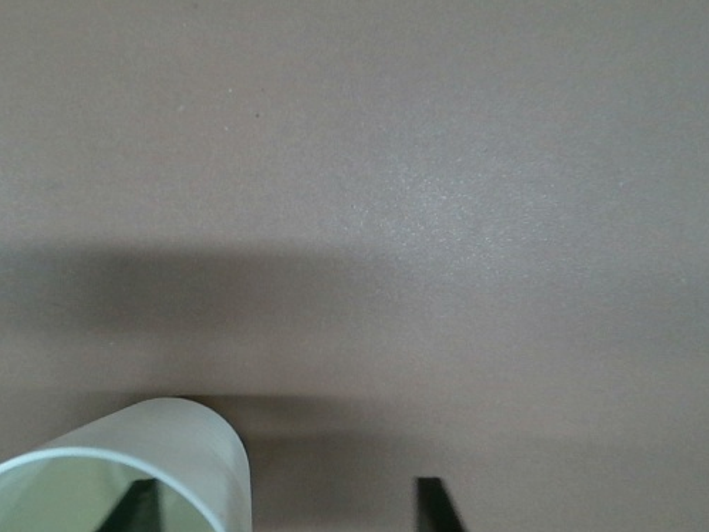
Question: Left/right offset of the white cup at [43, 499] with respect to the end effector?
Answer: left by 2.8in

